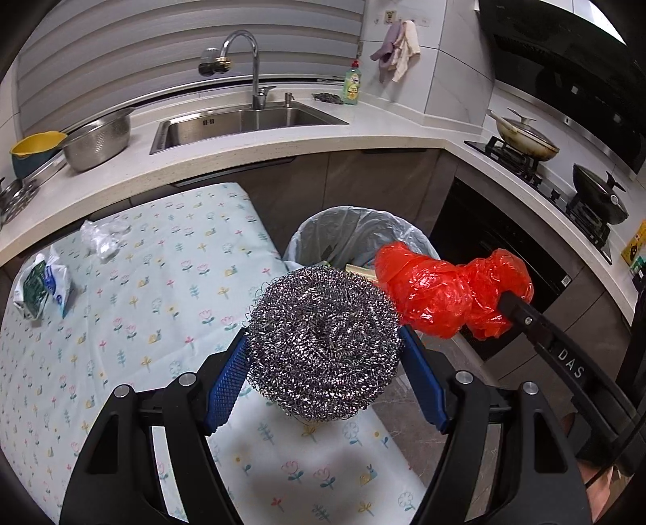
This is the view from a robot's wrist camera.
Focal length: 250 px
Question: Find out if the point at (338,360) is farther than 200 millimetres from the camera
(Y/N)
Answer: N

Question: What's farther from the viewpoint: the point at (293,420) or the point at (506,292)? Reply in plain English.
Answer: I'd go with the point at (293,420).

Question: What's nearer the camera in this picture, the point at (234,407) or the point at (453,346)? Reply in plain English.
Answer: The point at (234,407), by the look of it.

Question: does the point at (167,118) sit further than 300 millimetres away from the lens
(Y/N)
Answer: Y

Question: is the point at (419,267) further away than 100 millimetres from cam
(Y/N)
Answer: Y

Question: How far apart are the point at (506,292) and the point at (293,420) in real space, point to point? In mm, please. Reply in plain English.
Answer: Looks like 214 millimetres.

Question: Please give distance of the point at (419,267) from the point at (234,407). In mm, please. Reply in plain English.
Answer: It's about 208 millimetres.

